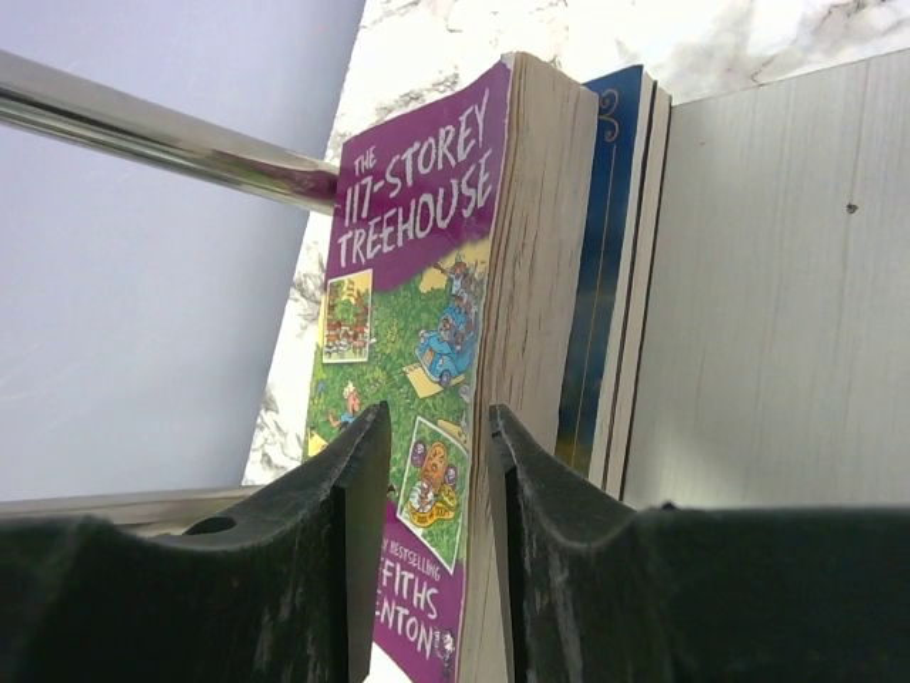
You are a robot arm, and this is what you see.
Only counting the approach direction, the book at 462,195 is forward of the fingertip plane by 3 in.
